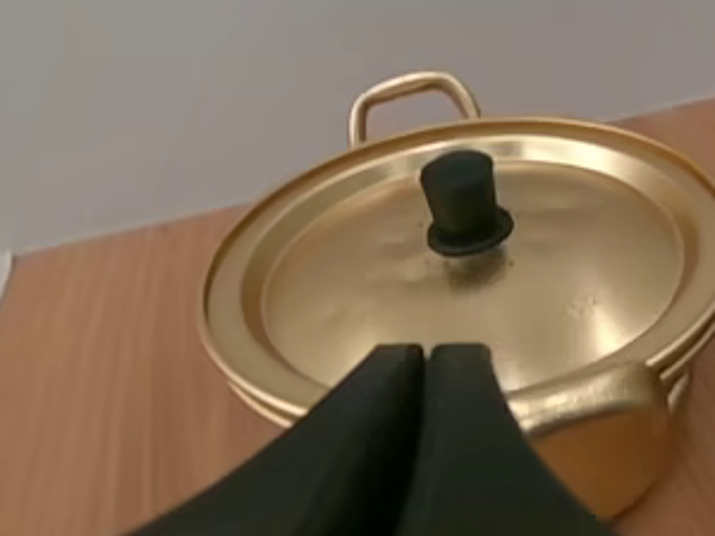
(1) What's the distance between pixel (644,27) and pixel (654,87)?
(A) 12 cm (B) 7 cm (C) 2 cm (D) 4 cm
Solution: D
(2) Find the distance between pixel (649,525) and pixel (53,70).
(A) 34 cm (B) 53 cm
Solution: A
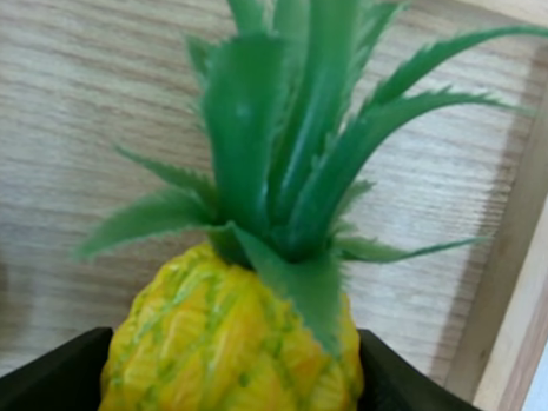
(3) What's the distance between pixel (24,163) and pixel (87,279)? Roughly is fine.
Solution: 3 cm
(4) Find the distance between pixel (401,329) and pixel (270,315).
(A) 7 cm (B) 4 cm (C) 3 cm
Solution: A
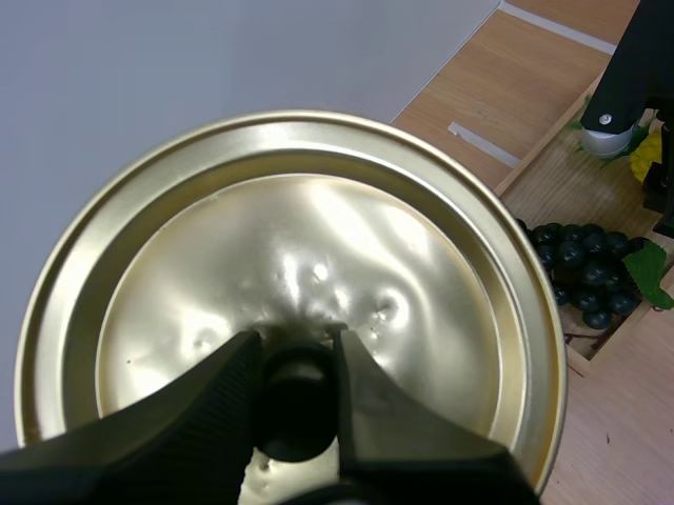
(5) What's the distance between pixel (442,102) and pixel (62,144)?
(A) 21 cm (B) 37 cm
Solution: B
(6) Find the distance between pixel (111,167) and pixel (497,55).
(A) 42 cm (B) 20 cm
Solution: A
